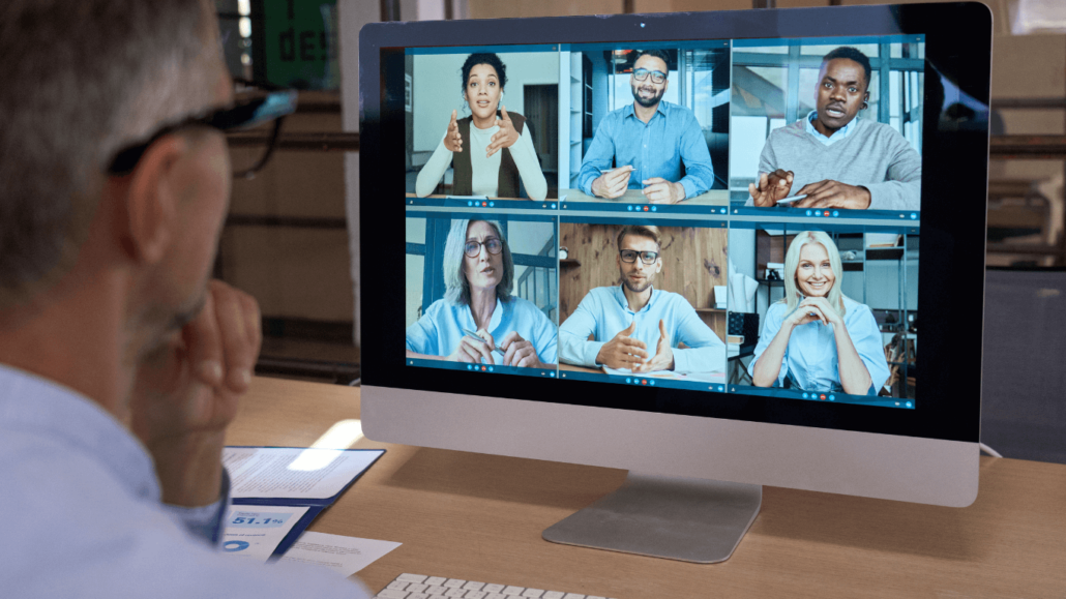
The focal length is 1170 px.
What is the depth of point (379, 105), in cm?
113.2
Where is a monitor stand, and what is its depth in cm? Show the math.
Position in the image: (665, 519)
Endpoints: (543, 532), (757, 511)
Size in the image = √((757 − 543)² + (532 − 511)²) = 215 px
Real size ≈ 19.7 cm
Depth = focal length × real size / size in the image = 1170 × 19.7 / 215 = 107.2 cm
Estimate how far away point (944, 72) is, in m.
0.950
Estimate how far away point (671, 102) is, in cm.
102.3
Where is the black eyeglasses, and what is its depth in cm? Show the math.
Position in the image: (221, 124)
Endpoints: (111, 162), (294, 107)
Size in the image = √((294 − 111)² + (162 − 107)²) = 191 px
Real size ≈ 11.4 cm
Depth = focal length × real size / size in the image = 1170 × 11.4 / 191 = 69.8 cm
